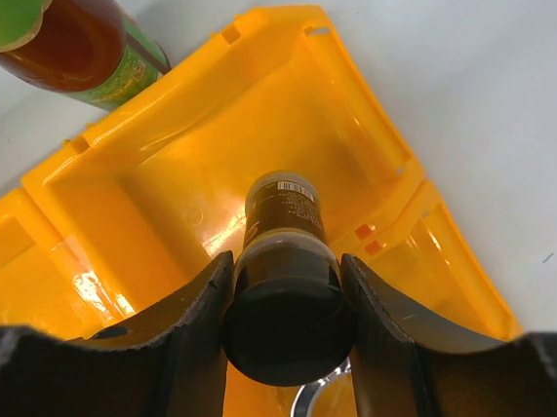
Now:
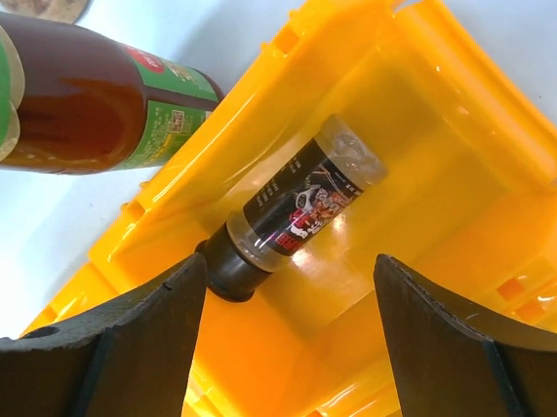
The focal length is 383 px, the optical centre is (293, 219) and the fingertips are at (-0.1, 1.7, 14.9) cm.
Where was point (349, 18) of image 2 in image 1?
[276, 31]
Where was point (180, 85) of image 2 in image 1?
[146, 42]
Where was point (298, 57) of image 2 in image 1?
[236, 49]
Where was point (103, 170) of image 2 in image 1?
[70, 93]
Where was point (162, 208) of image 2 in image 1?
[103, 148]
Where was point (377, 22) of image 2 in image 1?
[295, 40]
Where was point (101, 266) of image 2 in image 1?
[33, 191]
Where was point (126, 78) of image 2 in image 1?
[115, 19]
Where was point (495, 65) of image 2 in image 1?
[369, 93]
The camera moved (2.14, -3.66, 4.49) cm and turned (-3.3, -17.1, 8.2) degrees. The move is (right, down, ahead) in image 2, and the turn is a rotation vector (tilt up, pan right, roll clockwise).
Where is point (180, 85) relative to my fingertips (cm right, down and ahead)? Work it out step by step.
Same point in image 1: (146, 42)
Lens distortion: small
With the camera's turn undone = (146, 42) rotated by (3.3, 17.1, -8.2) degrees = (241, 43)
Shift in x = 241 - 180 = 61 px
Pixels from centre = 241 - 293 = -52 px
Depth = (focal length * move right - pixels from centre * move ahead) / shift = (383 * 2.14 - (-52) * 4.49) / 61 = (819.62 - (-233.48)) / 61 = 1053.1 / 61 = 17.3 cm
Right of the camera = (x - centre x) * depth / focal length = (180 - 293) * 17.3 / 383 = -5.1 cm
Down from the camera = (y - centre y) * depth / focal length = (85 - 219) * 17.3 / 383 = -6.1 cm
From the fingertips = (right, down, depth) - fingertips = (-5.1, -6.1, 17.3) - (-0.1, 1.7, 14.9) = (-5.0, -7.8, 2.4) cm
Between the fingers? no
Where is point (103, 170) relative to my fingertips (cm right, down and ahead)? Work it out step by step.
Same point in image 1: (70, 93)
Lens distortion: small
With the camera's turn undone = (70, 93) rotated by (3.3, 17.1, -8.2) degrees = (186, 107)
Shift in x = 186 - 103 = 83 px
Pixels from centre = 186 - 293 = -107 px
Depth = (focal length * move right - pixels from centre * move ahead) / shift = (383 * 2.14 - (-107) * 4.49) / 83 = (819.62 - (-480.43)) / 83 = 1300.05 / 83 = 15.7 cm
Right of the camera = (x - centre x) * depth / focal length = (103 - 293) * 15.7 / 383 = -7.8 cm
Down from the camera = (y - centre y) * depth / focal length = (170 - 219) * 15.7 / 383 = -2.0 cm
From the fingertips = (right, down, depth) - fingertips = (-7.8, -2.0, 15.7) - (-0.1, 1.7, 14.9) = (-7.7, -3.7, 0.8) cm
Between the fingers? no
